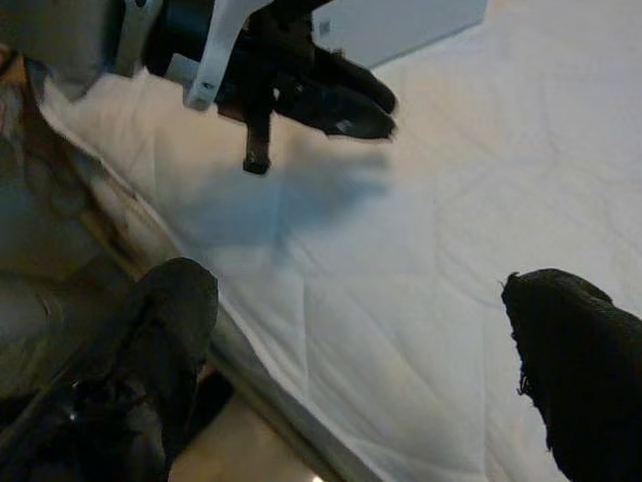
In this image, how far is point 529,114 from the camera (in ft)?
1.10

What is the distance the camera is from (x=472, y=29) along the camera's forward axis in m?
0.39

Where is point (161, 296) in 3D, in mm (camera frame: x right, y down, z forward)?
(-29, 10, 81)

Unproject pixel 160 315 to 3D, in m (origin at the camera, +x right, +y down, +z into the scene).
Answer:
(-0.028, 0.013, 0.077)

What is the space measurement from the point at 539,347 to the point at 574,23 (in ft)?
1.38

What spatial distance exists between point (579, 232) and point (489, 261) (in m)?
0.07

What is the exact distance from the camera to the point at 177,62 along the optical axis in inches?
7.83

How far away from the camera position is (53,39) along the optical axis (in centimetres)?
18.3

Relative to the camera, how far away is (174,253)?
1.298ft

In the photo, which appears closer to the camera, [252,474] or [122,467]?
[122,467]

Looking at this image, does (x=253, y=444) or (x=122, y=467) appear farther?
(x=253, y=444)

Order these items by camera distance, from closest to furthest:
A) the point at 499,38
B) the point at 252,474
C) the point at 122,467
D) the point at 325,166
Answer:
the point at 122,467, the point at 325,166, the point at 499,38, the point at 252,474

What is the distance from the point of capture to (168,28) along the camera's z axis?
0.19 meters

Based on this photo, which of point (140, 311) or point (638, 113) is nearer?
point (140, 311)

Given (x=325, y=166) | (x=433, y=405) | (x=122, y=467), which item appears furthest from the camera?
(x=325, y=166)

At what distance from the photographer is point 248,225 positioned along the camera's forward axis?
1.059 ft

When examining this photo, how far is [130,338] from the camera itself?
0.224 feet

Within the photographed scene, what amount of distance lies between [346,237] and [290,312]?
0.210ft

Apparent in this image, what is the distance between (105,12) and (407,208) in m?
0.20

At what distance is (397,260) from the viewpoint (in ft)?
0.93

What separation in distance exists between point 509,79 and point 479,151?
0.09 m

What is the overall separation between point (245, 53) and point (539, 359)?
0.18 m

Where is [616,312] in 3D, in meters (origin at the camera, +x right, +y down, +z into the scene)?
(0.051, 0.012, 0.074)
